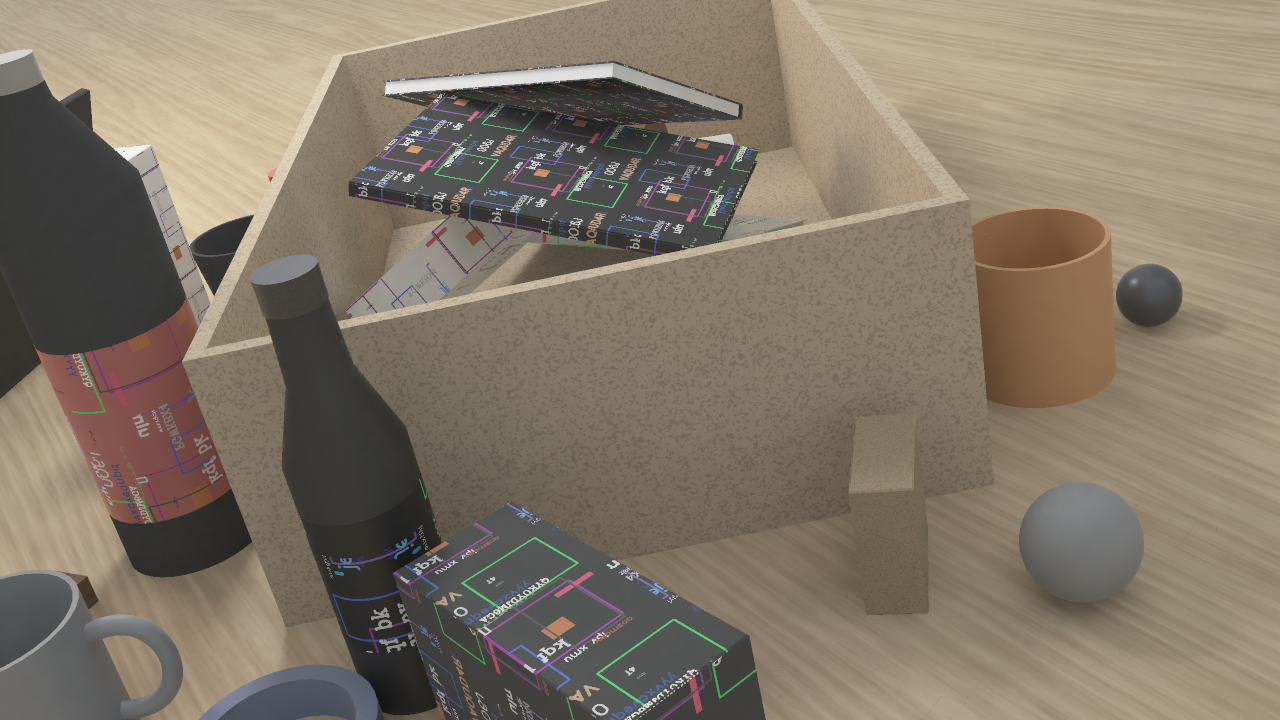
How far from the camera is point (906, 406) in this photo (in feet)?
2.40

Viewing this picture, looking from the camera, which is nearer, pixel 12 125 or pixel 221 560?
pixel 12 125

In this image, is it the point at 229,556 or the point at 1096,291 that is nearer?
the point at 1096,291

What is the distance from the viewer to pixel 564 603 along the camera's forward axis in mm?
582

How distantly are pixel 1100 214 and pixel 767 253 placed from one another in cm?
45.2

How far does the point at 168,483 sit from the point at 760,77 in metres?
0.67

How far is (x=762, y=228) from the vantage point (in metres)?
1.03

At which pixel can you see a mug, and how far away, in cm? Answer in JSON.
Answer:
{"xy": [71, 654], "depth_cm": 65.5}

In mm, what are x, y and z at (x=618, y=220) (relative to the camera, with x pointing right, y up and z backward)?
(-13, 86, -852)

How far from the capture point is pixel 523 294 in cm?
68.7

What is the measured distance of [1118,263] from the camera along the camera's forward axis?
960 mm

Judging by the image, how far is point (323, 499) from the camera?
62.4cm

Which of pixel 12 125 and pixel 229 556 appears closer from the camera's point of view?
pixel 12 125

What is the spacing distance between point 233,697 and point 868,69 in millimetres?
1007

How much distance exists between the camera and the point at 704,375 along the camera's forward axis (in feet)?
2.35

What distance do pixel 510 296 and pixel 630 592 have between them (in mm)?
178

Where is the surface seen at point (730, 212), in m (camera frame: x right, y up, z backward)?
(0.057, 0.094, -0.875)

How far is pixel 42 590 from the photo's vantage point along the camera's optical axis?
0.70 m

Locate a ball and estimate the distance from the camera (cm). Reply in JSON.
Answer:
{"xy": [1149, 295], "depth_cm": 85.2}
